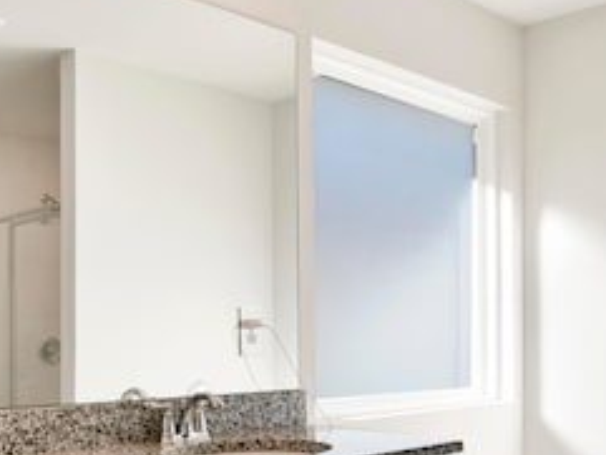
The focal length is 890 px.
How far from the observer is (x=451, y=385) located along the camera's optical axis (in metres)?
3.53

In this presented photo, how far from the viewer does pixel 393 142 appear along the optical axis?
3.39 m

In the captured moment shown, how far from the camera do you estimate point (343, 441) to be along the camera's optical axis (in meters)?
2.25

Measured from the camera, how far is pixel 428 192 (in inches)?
140

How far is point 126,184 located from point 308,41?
796mm

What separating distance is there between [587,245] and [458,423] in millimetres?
875

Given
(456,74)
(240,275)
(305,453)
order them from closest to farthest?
(305,453) < (240,275) < (456,74)

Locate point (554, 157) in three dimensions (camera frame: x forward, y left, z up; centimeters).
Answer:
(368, -99, 27)

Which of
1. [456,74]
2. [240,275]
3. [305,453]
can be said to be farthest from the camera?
[456,74]

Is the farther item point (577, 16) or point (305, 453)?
point (577, 16)

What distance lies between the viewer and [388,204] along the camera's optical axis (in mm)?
3368

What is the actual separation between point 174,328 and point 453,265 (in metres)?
1.59

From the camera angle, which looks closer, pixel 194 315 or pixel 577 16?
pixel 194 315

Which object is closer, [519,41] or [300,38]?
[300,38]

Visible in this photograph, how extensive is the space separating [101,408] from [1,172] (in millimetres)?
607

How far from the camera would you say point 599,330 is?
3.49 metres

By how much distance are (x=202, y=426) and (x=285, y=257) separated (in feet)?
2.09

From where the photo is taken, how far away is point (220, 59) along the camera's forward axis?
2533 millimetres

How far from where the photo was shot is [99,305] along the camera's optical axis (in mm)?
2164

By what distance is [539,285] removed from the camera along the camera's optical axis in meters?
3.69

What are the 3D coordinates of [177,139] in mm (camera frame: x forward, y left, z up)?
(2436, 344, 233)

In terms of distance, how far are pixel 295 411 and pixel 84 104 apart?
106 cm

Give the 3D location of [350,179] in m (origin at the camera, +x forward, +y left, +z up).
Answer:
(3.20, -0.16, 0.16)
